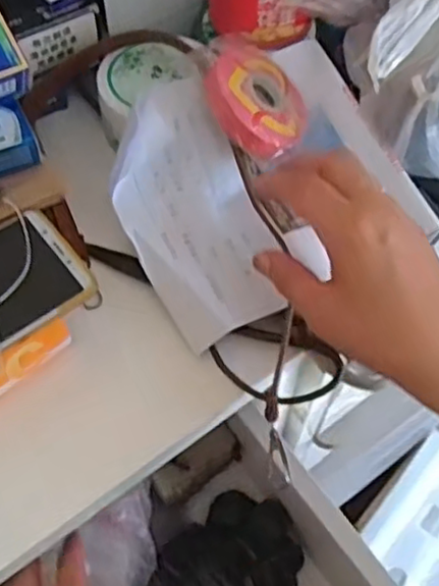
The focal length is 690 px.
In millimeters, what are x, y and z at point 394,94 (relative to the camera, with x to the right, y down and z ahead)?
(115, -130, 439)

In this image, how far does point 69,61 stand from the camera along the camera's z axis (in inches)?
20.05

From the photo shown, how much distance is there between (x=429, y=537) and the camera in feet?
3.460

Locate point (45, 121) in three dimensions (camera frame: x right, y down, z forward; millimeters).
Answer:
(-139, -137, 541)

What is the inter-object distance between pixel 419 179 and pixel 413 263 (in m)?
0.180

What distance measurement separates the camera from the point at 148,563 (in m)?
0.485

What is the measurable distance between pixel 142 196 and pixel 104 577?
258mm

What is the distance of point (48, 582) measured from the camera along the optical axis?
422 millimetres

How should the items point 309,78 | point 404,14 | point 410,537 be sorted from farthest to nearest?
point 410,537 > point 309,78 > point 404,14

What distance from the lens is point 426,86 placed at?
1.355 ft

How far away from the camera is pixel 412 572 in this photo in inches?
40.97

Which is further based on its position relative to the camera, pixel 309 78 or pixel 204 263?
pixel 309 78

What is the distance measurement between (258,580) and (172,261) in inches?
9.29

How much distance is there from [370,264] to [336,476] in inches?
31.87

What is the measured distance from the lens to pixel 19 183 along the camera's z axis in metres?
0.439

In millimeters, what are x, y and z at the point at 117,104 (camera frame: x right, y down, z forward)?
(-73, -134, 481)

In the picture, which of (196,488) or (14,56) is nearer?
(14,56)

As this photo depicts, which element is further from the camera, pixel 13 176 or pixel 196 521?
pixel 196 521

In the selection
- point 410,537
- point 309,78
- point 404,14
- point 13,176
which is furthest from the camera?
point 410,537

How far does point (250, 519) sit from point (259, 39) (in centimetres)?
36.5

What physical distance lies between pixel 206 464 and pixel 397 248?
0.270 metres

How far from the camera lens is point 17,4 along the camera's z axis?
49.8 cm

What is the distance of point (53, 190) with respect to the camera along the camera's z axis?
0.454 m
